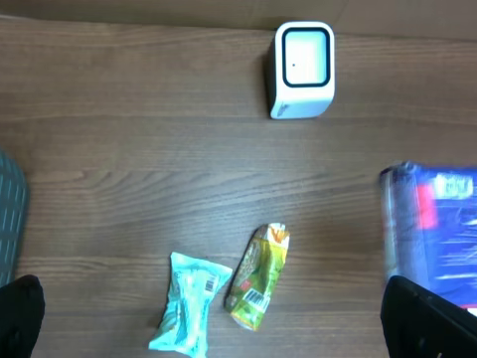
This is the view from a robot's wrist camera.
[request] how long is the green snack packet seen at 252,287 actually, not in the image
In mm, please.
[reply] I'd put the green snack packet seen at 252,287 at 135 millimetres.
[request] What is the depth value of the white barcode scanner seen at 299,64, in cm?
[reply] Depth: 47 centimetres.
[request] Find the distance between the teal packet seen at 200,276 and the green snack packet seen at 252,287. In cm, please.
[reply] Approximately 7 centimetres.
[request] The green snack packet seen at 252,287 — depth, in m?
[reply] About 0.41 metres from the camera.
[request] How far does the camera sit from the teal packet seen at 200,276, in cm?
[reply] It's 43 centimetres away.
